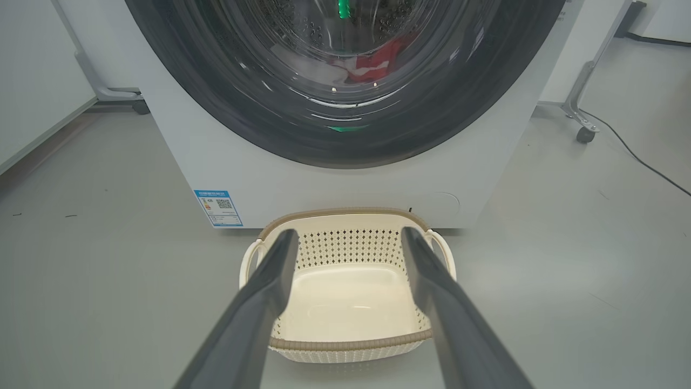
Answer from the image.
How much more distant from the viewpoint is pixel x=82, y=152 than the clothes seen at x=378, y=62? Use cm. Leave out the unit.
41.9
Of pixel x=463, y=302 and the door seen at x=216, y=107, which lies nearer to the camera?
pixel x=463, y=302
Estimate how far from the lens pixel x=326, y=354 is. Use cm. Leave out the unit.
31.3
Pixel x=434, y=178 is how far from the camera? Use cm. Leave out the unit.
46.9
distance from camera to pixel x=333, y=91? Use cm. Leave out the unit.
36.6
